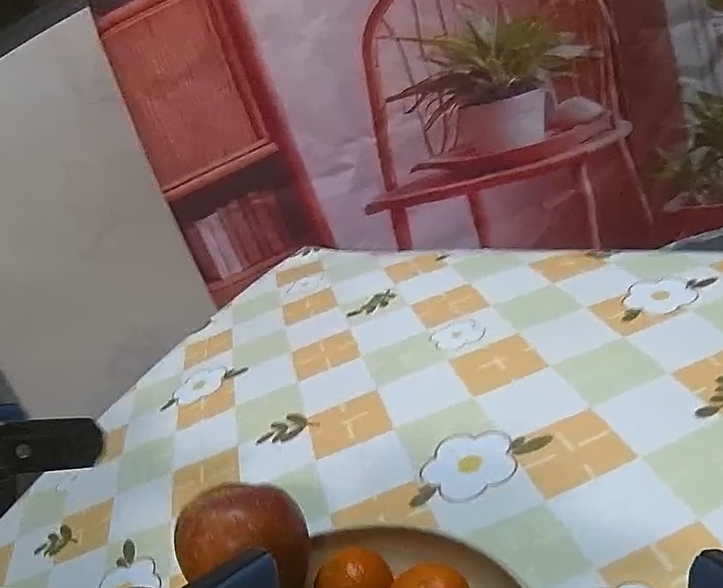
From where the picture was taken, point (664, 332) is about 0.399 m away.
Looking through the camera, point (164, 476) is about 0.460 m away.
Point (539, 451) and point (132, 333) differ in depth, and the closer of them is point (539, 451).
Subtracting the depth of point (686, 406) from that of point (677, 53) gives 0.635 m.
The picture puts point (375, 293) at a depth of 0.613 m.
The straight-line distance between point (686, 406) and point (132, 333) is 1.216 m.
